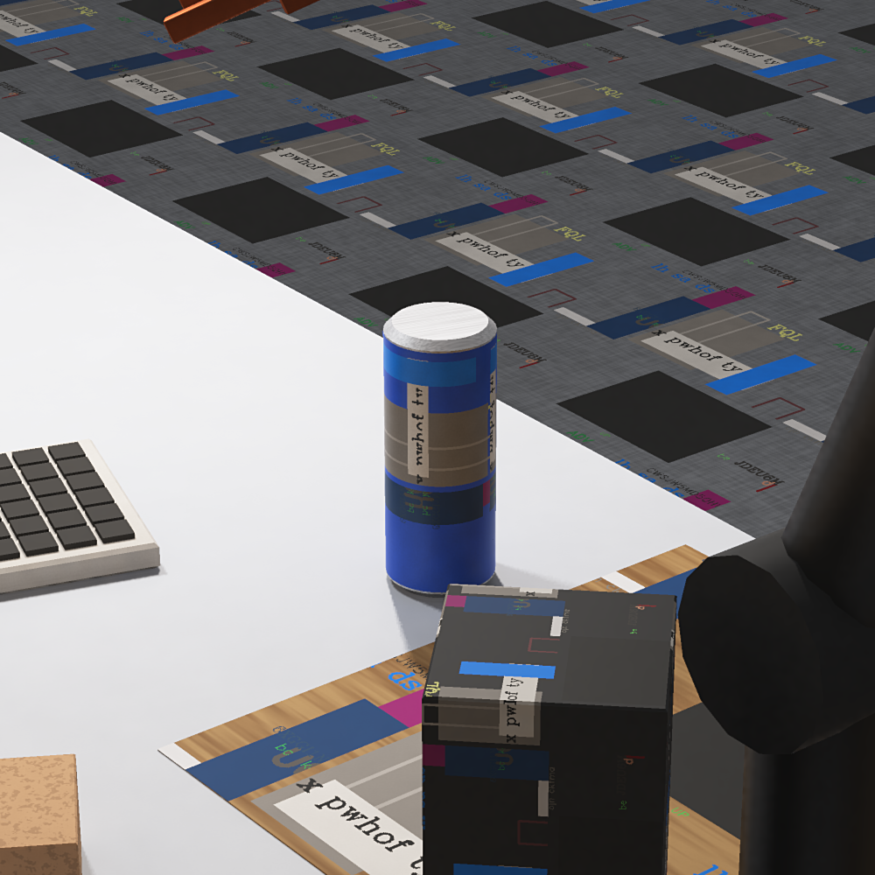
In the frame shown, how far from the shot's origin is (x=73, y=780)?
118.5 centimetres

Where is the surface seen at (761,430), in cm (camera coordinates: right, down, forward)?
(35.0, -0.7, 319.8)

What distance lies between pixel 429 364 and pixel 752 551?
16.51 inches

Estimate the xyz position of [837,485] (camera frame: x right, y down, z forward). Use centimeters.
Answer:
(12.5, 1.5, 92.7)

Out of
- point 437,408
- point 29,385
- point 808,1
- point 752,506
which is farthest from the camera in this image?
point 808,1

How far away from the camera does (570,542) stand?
1.47 m

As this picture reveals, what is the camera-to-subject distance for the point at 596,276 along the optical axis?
3.60 meters

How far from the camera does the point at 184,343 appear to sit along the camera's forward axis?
1692 mm

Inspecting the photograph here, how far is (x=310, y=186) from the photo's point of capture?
3.88 metres

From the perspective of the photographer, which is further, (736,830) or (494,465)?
(494,465)

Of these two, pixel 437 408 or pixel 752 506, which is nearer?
pixel 437 408

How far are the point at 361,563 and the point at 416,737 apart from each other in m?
0.17

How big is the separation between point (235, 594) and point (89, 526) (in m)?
0.09

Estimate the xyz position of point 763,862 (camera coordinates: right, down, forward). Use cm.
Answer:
(11.1, 14.5, 100.8)

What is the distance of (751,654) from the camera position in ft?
3.17

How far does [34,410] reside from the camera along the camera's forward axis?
160.9cm

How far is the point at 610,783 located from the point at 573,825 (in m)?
0.02

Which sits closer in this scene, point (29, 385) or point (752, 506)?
point (29, 385)

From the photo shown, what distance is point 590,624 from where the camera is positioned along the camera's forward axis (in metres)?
0.95

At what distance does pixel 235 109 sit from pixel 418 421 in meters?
2.84

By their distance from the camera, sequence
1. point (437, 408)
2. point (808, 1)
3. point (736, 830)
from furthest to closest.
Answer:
1. point (808, 1)
2. point (437, 408)
3. point (736, 830)

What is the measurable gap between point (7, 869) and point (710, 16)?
3555 mm

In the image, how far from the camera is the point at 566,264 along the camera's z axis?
143.04 inches
